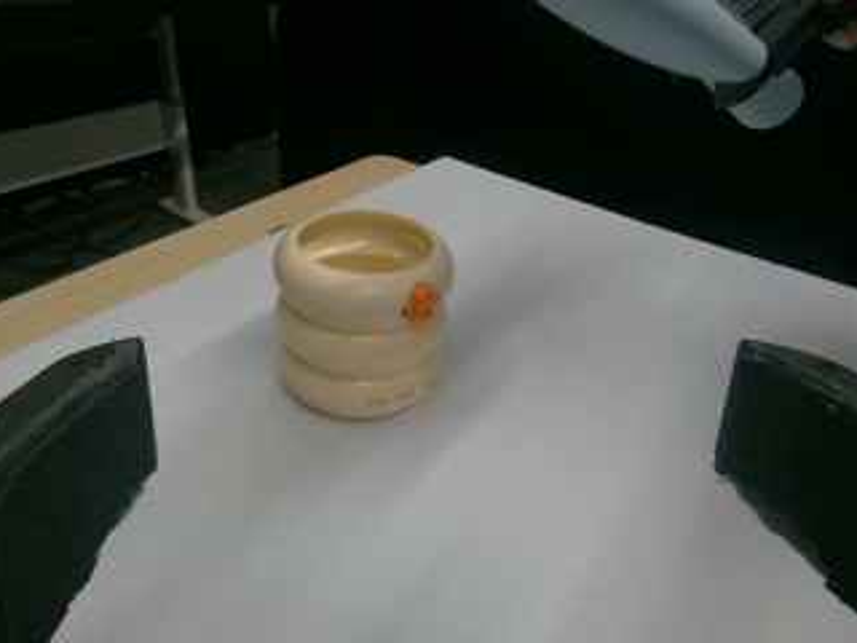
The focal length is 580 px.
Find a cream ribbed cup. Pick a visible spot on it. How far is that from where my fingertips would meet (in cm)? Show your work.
Where the fingertips would meet: at (435, 354), depth ≈ 11.2 cm
Cream ribbed cup: at (360, 338), depth ≈ 31.1 cm
Forward = object depth − fingertip depth = 31.1 − 11.2 = 19.9 cm
Right of the fingertips ≈ -2.1 cm
Down from the fingertips ≈ 0.3 cm
Straight-line distance = √(forward² + right² + down²) = √(19.9² + (-2.1)² + 0.3²) = 20.0 cm
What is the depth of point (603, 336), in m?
0.443
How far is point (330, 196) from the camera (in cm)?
65.7
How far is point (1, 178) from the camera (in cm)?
148.6
